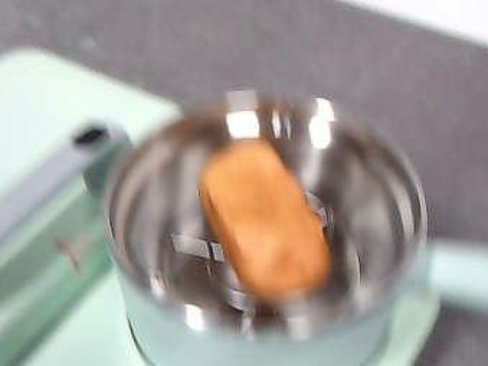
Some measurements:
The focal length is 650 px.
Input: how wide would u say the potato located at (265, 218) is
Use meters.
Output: 0.05 m
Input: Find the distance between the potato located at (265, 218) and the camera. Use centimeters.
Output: 32 cm
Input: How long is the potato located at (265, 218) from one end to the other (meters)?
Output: 0.09 m
